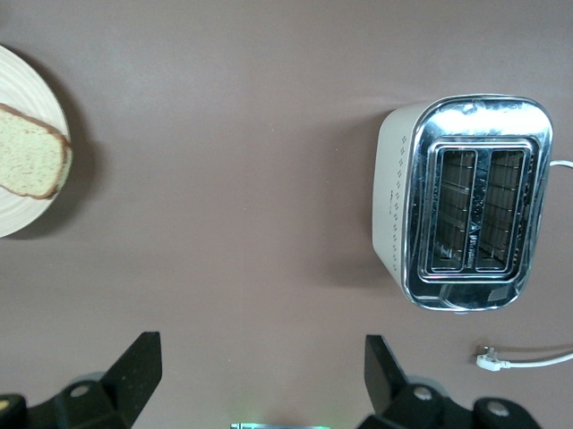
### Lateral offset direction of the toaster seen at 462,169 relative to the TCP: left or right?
Hmm, right.

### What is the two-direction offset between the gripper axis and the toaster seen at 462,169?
Move the gripper 21.2 cm right and 8.6 cm up.

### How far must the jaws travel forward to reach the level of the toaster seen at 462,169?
It's 24.1 cm.

